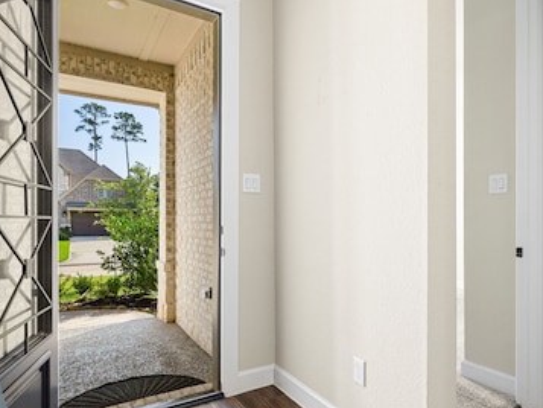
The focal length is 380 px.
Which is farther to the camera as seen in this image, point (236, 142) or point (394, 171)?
point (236, 142)

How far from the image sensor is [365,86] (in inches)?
66.8

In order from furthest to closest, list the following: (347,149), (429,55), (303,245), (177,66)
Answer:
(177,66), (303,245), (347,149), (429,55)

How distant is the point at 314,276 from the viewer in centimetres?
205

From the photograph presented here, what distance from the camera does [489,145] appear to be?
88.3 inches

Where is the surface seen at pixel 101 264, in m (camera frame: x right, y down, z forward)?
(-2.14, 0.80, 5.21)

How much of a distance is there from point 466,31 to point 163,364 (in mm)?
3248

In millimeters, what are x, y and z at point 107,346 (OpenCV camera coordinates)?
(-1424, 1277, 3546)

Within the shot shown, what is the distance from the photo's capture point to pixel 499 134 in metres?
2.17

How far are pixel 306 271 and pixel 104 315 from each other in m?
3.48

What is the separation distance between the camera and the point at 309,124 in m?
2.14

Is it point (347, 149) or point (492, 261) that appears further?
point (492, 261)

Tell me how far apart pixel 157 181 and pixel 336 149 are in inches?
148

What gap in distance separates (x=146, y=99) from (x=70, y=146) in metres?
0.99

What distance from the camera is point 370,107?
1.67 m

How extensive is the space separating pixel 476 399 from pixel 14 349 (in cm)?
228

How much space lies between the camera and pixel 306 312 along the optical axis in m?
2.11

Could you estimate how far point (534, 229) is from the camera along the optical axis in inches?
75.9

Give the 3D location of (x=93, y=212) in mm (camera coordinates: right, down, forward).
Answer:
(-2213, 130, 5210)

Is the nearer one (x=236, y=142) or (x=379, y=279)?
(x=379, y=279)

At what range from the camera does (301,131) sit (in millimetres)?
2203

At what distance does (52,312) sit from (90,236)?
11.9 feet

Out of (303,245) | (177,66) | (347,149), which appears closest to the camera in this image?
(347,149)
